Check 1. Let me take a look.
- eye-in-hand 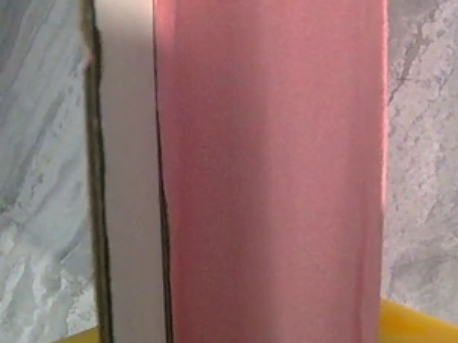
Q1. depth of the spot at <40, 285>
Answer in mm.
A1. about 199 mm

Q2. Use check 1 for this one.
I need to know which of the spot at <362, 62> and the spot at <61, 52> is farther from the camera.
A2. the spot at <61, 52>

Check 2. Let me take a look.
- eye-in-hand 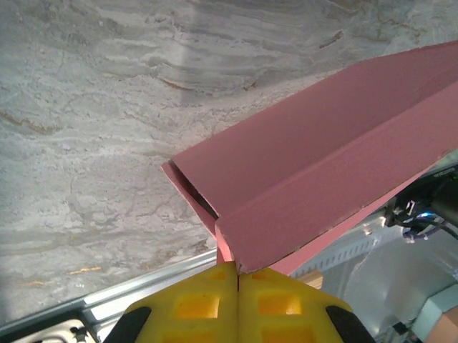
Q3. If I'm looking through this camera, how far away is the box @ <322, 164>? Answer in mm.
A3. about 106 mm

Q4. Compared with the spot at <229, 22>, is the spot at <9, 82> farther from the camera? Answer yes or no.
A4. no

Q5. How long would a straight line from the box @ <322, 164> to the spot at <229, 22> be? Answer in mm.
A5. about 142 mm

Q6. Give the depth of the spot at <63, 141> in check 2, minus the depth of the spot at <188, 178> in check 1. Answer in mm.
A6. 131 mm

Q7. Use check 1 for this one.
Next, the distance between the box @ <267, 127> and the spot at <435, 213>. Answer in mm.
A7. about 160 mm

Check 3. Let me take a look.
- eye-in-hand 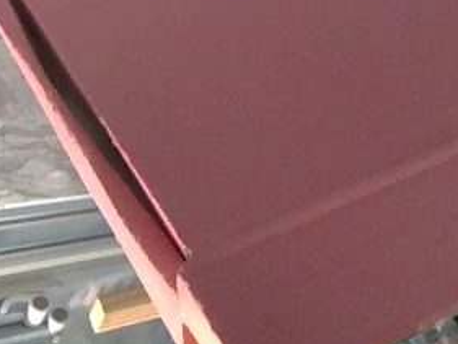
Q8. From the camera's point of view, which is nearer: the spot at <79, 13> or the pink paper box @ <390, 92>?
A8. the pink paper box @ <390, 92>

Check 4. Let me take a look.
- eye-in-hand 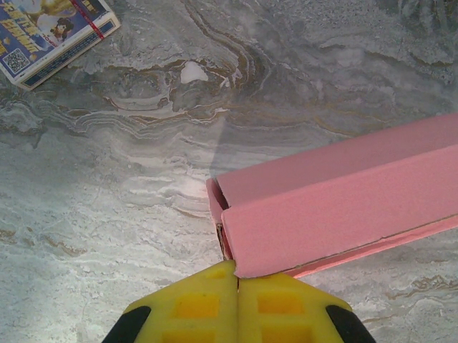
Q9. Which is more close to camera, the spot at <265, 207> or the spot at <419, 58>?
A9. the spot at <265, 207>

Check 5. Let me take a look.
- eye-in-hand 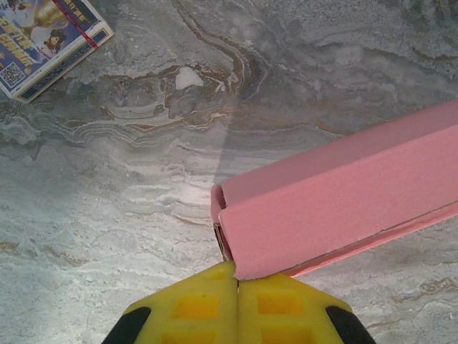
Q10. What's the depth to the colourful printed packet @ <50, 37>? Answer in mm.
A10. about 201 mm

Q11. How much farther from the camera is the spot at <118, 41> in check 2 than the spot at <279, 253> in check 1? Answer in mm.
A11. 113 mm

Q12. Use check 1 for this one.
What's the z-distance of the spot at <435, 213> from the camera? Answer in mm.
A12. about 205 mm

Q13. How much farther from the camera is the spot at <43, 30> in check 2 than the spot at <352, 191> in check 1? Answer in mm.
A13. 95 mm

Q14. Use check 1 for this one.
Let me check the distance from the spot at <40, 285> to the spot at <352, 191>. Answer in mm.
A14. about 157 mm

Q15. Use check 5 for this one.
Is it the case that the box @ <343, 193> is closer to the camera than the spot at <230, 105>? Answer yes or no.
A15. yes

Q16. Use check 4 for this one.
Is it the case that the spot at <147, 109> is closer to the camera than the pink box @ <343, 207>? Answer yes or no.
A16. no

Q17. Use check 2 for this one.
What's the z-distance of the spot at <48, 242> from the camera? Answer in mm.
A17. about 226 mm

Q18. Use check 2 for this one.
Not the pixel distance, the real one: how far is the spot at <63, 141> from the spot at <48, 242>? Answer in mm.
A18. about 91 mm

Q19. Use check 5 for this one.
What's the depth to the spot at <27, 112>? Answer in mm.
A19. about 217 mm

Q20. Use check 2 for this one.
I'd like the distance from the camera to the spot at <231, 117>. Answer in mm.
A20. about 235 mm

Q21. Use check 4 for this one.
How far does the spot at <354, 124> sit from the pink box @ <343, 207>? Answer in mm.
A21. about 160 mm

